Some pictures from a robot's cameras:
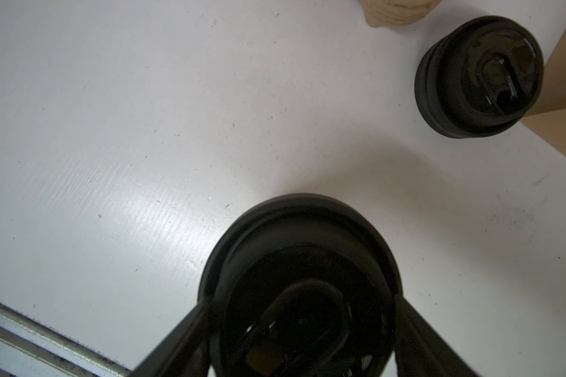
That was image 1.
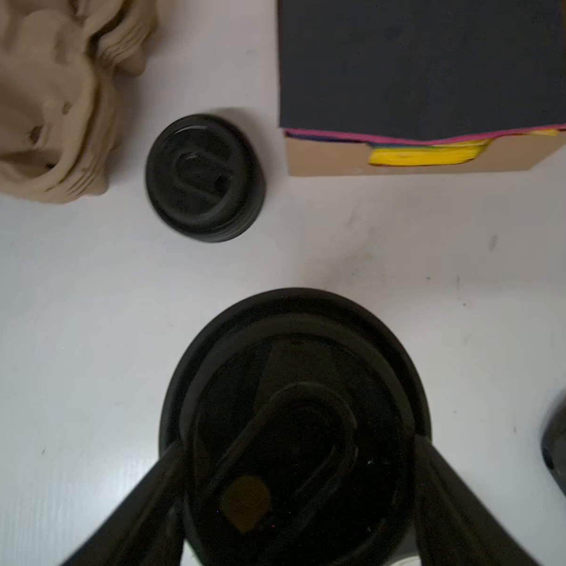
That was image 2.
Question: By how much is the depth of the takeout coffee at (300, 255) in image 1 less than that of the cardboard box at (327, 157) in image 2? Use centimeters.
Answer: 15.4

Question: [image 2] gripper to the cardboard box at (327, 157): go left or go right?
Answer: right

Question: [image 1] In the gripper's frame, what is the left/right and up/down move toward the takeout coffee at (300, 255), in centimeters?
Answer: 0.1 right and 2.6 up

